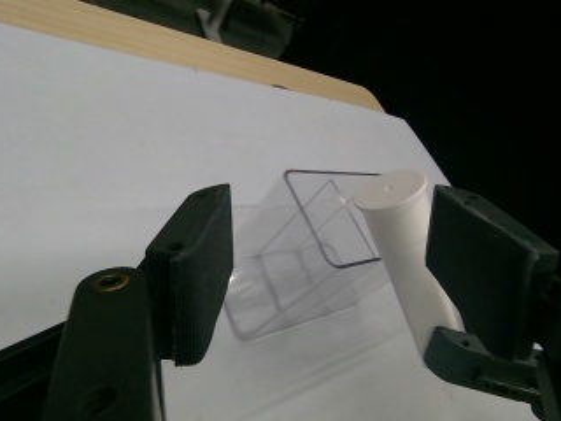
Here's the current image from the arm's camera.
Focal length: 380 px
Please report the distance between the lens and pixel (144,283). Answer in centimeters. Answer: about 7.1 cm
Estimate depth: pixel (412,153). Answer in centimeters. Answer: about 58.4 cm
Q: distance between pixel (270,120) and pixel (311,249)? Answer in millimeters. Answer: about 256 mm
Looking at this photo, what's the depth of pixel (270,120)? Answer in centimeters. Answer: about 41.4 cm
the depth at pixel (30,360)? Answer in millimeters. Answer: about 66 mm
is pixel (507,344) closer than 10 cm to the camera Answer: yes
